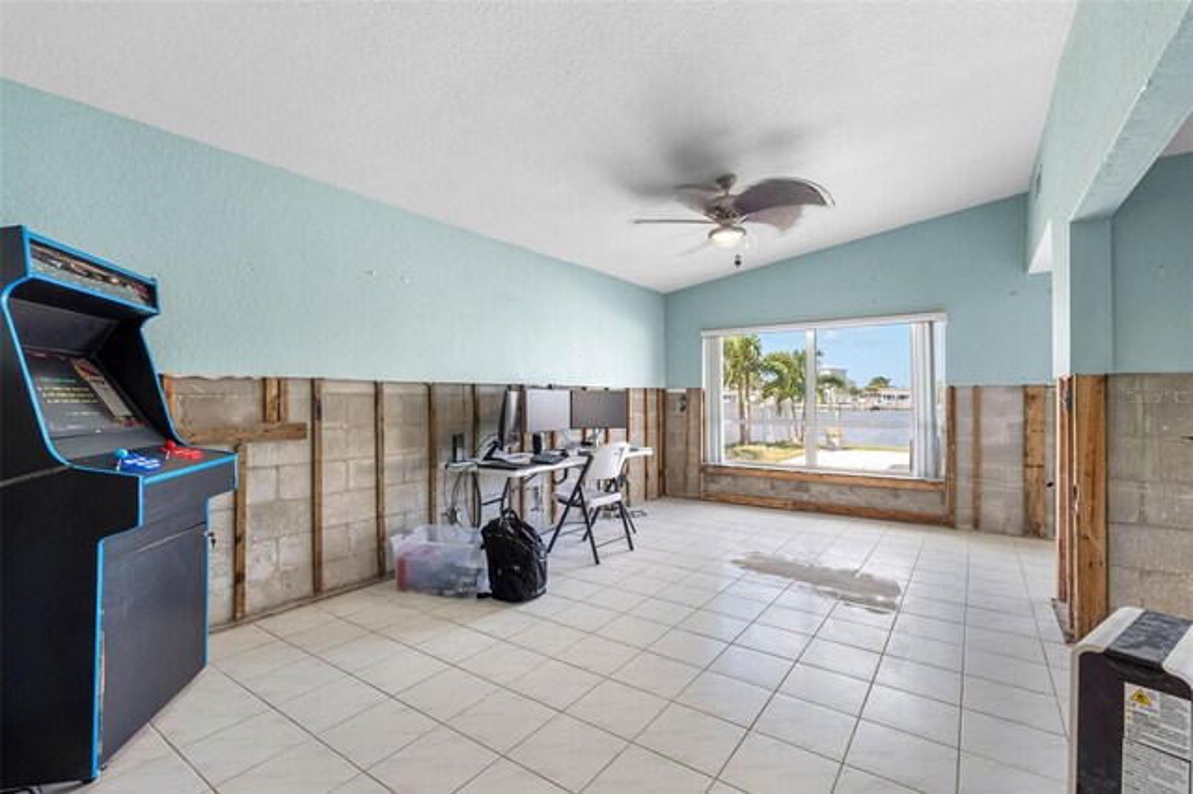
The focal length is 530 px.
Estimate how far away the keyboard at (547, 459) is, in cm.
412.1
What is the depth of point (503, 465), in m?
3.820
